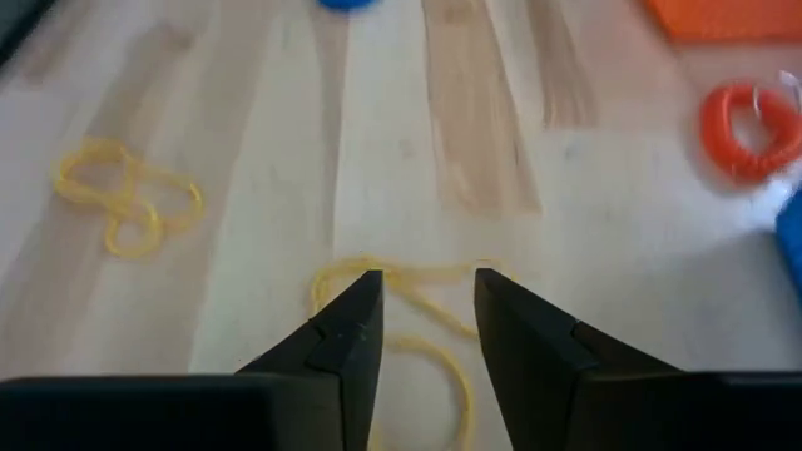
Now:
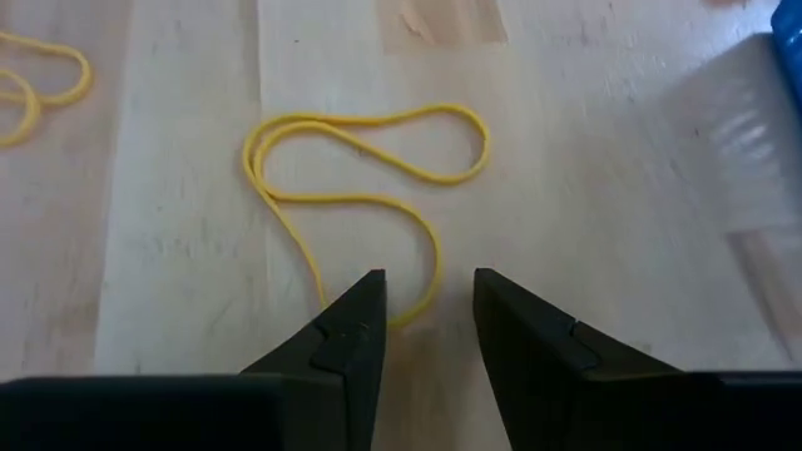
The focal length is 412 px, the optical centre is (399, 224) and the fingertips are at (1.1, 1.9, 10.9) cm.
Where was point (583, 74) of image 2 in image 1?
[606, 245]
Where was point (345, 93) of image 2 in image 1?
[402, 245]
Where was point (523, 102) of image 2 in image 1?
[552, 266]
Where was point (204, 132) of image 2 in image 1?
[283, 265]
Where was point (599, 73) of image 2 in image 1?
[620, 245]
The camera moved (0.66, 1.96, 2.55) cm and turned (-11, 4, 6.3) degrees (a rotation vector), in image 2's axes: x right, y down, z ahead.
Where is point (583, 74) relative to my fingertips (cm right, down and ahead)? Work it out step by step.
Same point in image 1: (606, 245)
Lens distortion: small
Corrected for the turn = (606, 245) rotated by (11, -4, -6.3) degrees = (570, 145)
Shift in y = 145 - 74 = 71 px
Pixels from centre = 145 - 224 = -79 px
Depth = (focal length · move down - pixels from centre · move ahead) / shift = (412 · 1.96 - (-79) · 2.55) / 71 = (807.52 - (-201.45)) / 71 = 1008.97 / 71 = 14.2 cm
Right of the camera = (x - centre x) · depth / focal length = (583 - 399) · 14.2 / 412 = 6.3 cm
Down from the camera = (y - centre y) · depth / focal length = (74 - 224) · 14.2 / 412 = -5.2 cm
Offset = (right, down, depth) - fingertips = (6.3, -5.2, 14.2) - (1.1, 1.9, 10.9) = (5.2, -7.1, 3.3) cm
Would the fingertips close on that exact spot? no
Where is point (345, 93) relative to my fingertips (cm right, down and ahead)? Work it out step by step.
Same point in image 1: (402, 245)
Lens distortion: small
Corrected for the turn = (402, 245) rotated by (11, -4, -6.3) degrees = (371, 167)
Shift in y = 167 - 93 = 74 px
Pixels from centre = 167 - 224 = -57 px
Depth = (focal length · move down - pixels from centre · move ahead) / shift = (412 · 1.96 - (-57) · 2.55) / 74 = (807.52 - (-145.35)) / 74 = 952.87 / 74 = 12.9 cm
Right of the camera = (x - centre x) · depth / focal length = (345 - 399) · 12.9 / 412 = -1.7 cm
Down from the camera = (y - centre y) · depth / focal length = (93 - 224) · 12.9 / 412 = -4.1 cm
Offset = (right, down, depth) - fingertips = (-1.7, -4.1, 12.9) - (1.1, 1.9, 10.9) = (-2.8, -6.0, 2.0) cm
Would the fingertips close on that exact spot? no
